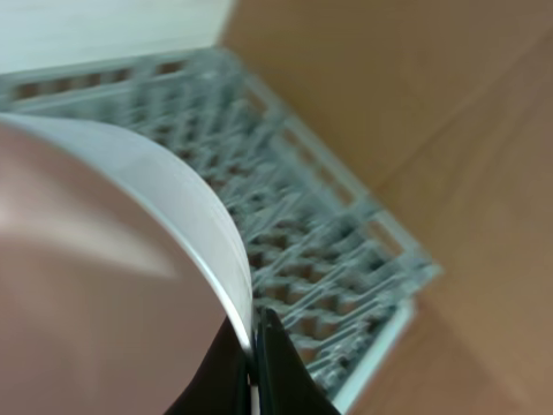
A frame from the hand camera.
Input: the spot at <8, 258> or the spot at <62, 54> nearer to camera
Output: the spot at <8, 258>
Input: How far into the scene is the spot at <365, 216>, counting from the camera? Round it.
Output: ~54 cm
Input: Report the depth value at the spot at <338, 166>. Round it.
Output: ~55 cm
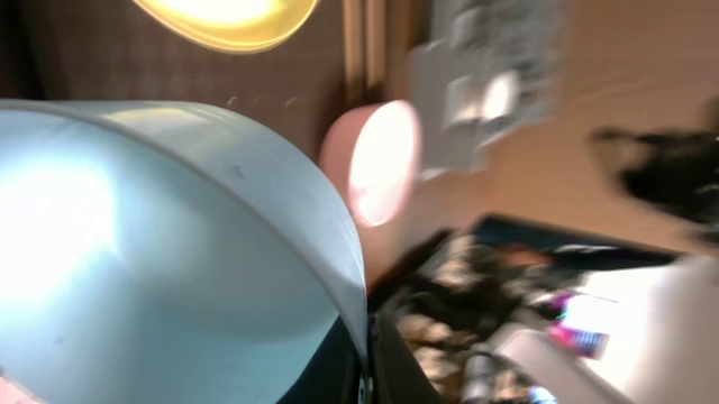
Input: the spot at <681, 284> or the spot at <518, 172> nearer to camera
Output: the spot at <518, 172>
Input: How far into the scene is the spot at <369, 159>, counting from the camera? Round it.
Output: ~40 cm
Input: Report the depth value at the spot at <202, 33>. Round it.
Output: ~21 cm
